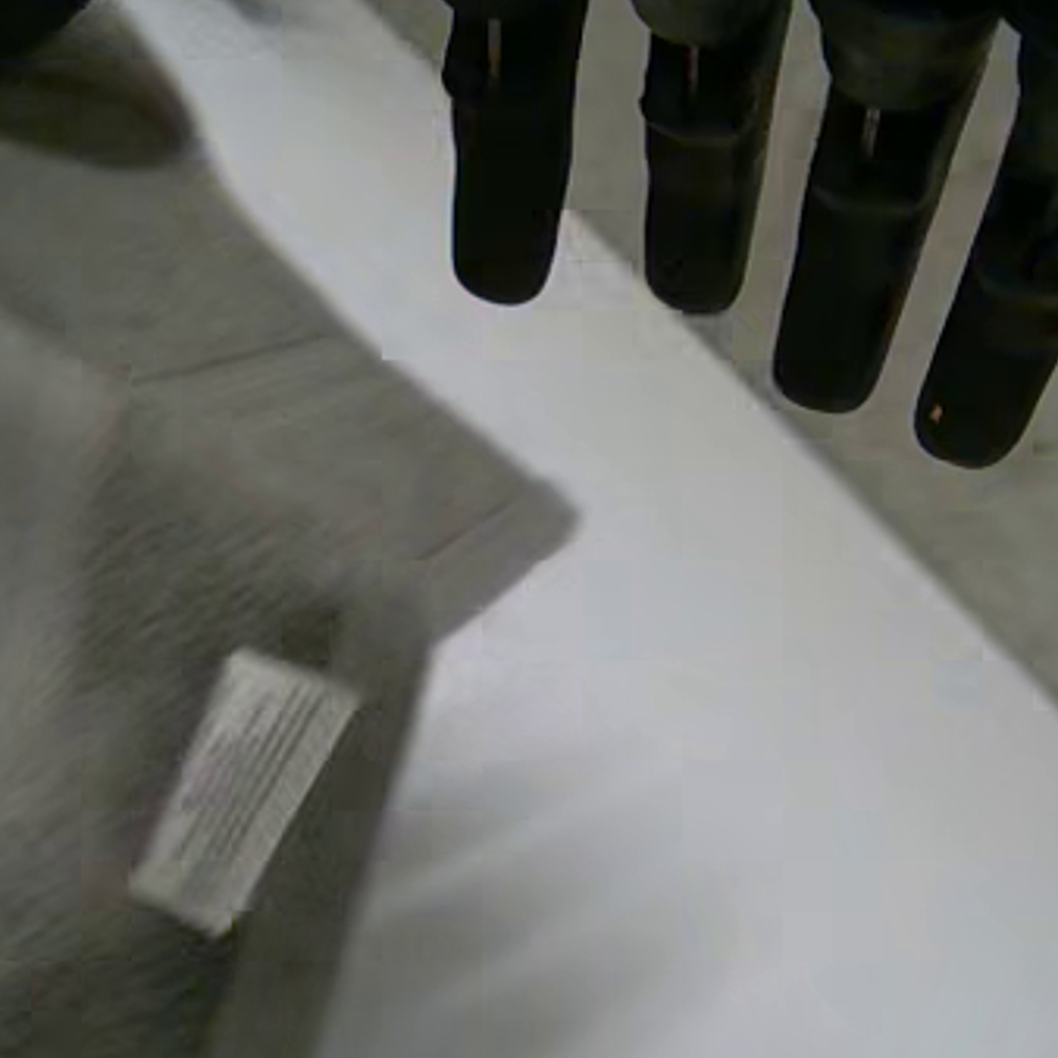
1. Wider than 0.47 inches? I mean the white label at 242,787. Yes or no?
yes
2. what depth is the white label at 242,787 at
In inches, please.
~10.2 inches
